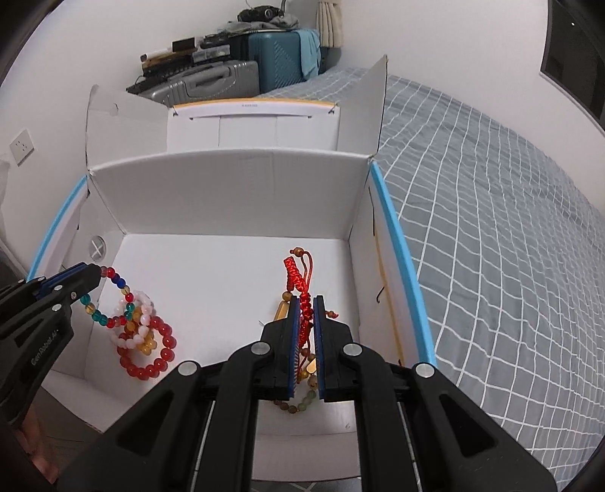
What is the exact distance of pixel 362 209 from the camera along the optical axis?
23.3 cm

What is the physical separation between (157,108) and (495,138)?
106.8 cm

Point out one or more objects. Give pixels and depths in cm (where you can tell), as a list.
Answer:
- grey checked bedspread (492, 227): 34.6 cm
- red cord bracelet (301, 288)
- multicoloured bead bracelet (102, 299)
- open white cardboard box (235, 197): 23.5 cm

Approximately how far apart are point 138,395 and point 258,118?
0.46 metres

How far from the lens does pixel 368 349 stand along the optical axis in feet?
0.26

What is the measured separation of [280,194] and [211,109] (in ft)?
0.95

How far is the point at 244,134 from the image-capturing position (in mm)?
389

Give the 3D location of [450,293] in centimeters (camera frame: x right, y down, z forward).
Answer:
(17.6, 5.9, 24.8)

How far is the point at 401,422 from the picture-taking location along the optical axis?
0.04 m

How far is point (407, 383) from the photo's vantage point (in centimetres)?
6.5

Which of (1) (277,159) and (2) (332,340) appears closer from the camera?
(2) (332,340)

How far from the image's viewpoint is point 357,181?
22.1 centimetres

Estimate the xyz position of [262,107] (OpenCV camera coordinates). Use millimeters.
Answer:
(-86, -258, 371)

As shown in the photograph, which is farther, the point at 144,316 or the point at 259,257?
the point at 259,257

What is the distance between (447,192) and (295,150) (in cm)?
35.0

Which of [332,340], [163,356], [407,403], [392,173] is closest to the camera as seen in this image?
[407,403]

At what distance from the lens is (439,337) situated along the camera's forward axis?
213mm

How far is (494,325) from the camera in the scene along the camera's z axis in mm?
222
